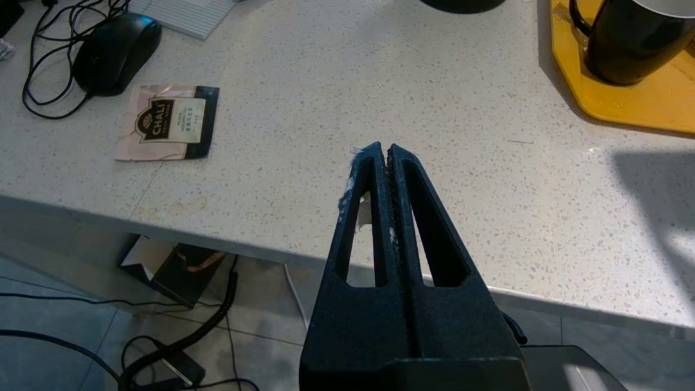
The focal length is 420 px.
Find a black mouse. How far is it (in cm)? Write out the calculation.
Position in the image: (118, 47)
Endpoints: (84, 90), (142, 15)
Span in pixels = √((142 − 84)² + (90 − 15)²) = 95 px
Real span ≈ 11.2 cm
Depth = focal length × real span / span in pixels = 420 × 11.2 / 95 = 49.5 cm
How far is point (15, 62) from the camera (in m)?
0.49
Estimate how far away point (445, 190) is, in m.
0.38
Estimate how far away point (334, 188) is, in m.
0.38
